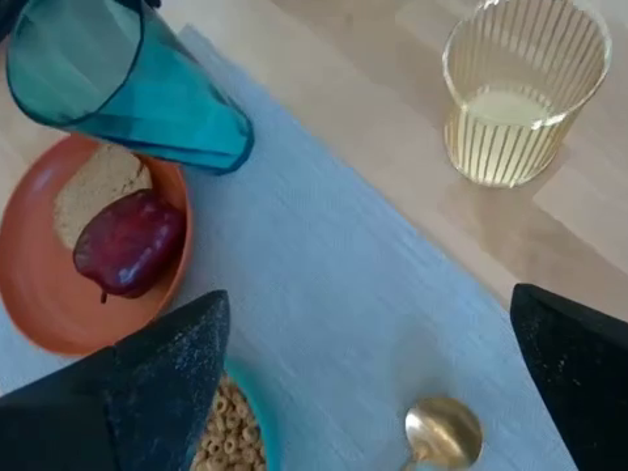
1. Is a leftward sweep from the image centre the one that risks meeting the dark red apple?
yes
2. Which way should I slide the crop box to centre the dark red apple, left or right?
left
